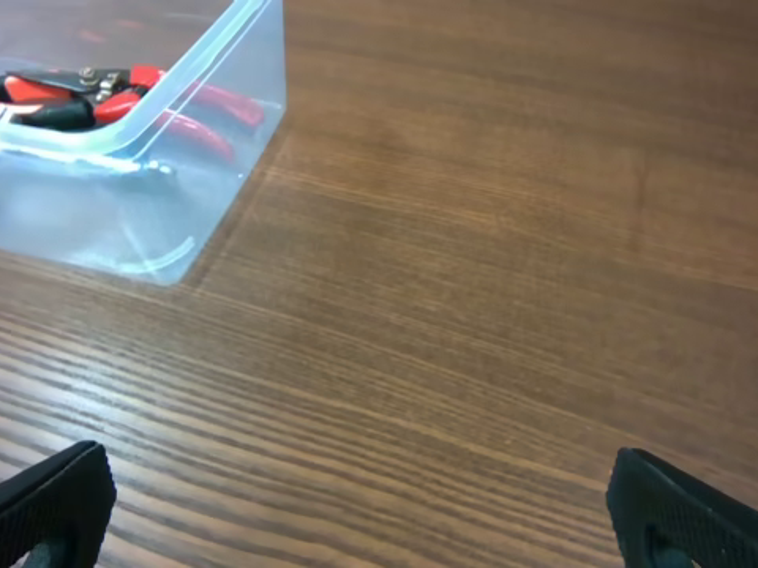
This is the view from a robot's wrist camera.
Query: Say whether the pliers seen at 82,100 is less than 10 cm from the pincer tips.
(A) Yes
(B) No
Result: (B) No
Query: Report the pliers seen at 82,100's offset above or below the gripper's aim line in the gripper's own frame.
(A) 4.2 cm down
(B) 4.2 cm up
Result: (B) 4.2 cm up
